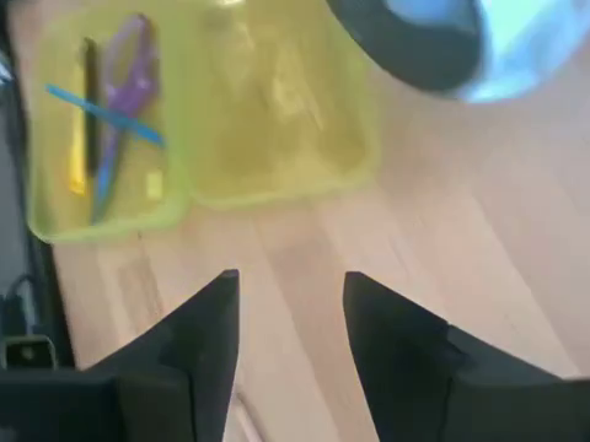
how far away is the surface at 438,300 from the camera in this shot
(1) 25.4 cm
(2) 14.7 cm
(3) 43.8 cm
1
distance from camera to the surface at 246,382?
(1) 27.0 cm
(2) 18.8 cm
1
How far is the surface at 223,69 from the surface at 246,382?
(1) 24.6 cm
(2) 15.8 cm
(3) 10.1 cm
1
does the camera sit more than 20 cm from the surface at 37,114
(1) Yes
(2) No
1
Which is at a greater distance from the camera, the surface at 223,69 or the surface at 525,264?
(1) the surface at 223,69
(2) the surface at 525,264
1
